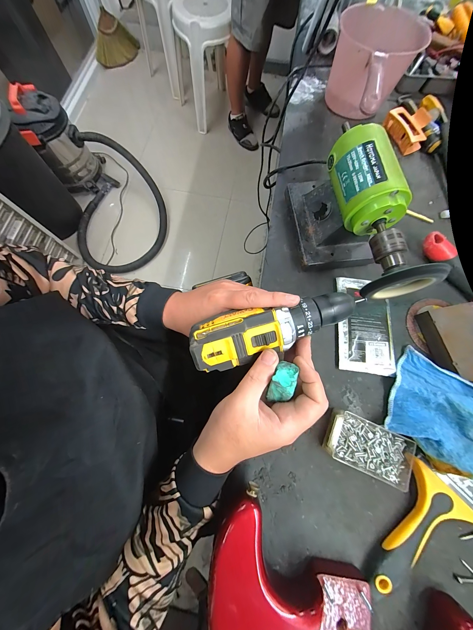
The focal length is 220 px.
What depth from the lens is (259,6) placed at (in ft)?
2.90

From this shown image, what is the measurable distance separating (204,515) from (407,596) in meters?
0.25

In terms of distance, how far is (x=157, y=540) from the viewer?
241 millimetres

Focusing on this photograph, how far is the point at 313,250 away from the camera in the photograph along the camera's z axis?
33.0cm

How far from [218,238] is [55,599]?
1356 mm

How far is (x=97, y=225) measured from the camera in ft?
4.09

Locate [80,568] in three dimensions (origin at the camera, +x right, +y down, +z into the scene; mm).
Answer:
(-137, 223, 191)

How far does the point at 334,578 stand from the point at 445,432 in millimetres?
199

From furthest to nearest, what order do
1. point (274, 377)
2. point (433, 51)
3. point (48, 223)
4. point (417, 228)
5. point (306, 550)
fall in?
point (48, 223)
point (433, 51)
point (417, 228)
point (306, 550)
point (274, 377)

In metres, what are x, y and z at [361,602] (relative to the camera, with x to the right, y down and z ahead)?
(0.127, 0.293, 0.221)

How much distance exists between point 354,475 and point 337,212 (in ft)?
1.15

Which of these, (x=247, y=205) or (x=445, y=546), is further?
(x=247, y=205)

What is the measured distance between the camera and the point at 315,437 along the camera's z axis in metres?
0.28

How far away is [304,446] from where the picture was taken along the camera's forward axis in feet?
0.92

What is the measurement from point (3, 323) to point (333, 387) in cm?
37.9

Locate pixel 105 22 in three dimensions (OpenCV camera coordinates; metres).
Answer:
(-0.901, -2.020, 1.498)

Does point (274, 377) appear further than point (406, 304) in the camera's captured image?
No

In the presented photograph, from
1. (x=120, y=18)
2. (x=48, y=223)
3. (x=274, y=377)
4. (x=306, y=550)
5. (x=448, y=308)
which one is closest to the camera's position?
(x=274, y=377)

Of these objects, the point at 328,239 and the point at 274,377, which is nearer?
the point at 274,377

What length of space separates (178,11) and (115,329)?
1.64m

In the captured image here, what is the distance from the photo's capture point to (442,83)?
448mm

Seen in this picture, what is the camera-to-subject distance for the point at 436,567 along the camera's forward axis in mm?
253

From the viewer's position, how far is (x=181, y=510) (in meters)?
0.24
